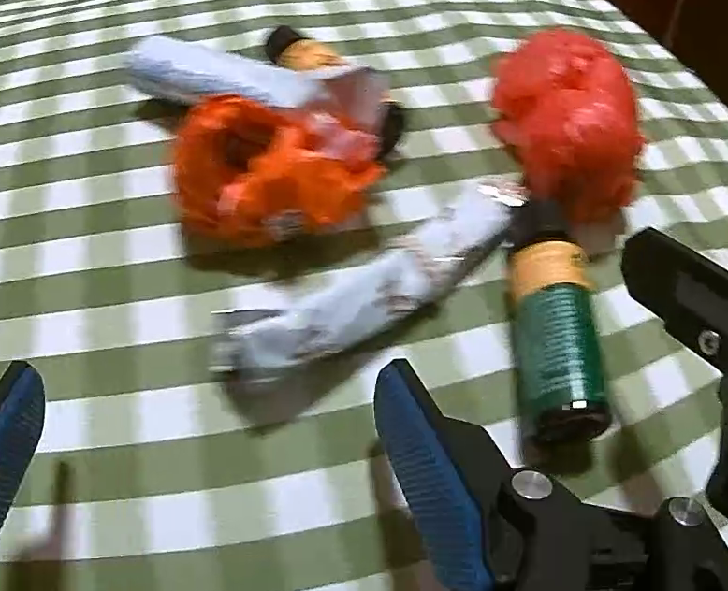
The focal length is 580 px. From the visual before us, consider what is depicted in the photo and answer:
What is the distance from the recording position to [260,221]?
160 mm

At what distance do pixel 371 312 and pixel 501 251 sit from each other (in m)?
0.060

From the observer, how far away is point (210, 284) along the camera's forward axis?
16.4cm

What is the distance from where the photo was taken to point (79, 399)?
136 mm

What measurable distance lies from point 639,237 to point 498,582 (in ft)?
0.321

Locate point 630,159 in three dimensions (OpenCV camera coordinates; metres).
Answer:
(0.090, -0.041, 0.173)

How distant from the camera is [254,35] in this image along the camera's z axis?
0.815 ft

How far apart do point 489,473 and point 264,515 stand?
0.063 m

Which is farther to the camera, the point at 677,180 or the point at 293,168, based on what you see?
the point at 677,180

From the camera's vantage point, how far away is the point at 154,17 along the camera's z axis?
10.08 inches

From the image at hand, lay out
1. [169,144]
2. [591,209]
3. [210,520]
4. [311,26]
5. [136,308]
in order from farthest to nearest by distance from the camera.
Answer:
1. [311,26]
2. [169,144]
3. [591,209]
4. [136,308]
5. [210,520]

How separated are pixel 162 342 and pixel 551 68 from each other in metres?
0.161

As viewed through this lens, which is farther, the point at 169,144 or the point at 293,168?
the point at 169,144

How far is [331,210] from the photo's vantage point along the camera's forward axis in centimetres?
16.5

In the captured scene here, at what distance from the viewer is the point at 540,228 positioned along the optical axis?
16.4 centimetres

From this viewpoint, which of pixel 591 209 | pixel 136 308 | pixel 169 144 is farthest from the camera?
pixel 169 144

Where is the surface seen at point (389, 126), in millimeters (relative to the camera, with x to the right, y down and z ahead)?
(10, -57, 192)

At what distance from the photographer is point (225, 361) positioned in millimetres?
132

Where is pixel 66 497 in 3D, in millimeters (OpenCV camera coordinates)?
(-68, 52, 120)

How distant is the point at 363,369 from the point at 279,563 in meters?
0.056

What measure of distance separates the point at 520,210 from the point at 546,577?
5.10 inches

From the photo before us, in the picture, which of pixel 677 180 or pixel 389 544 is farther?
pixel 677 180

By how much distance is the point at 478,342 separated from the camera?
16.4 cm
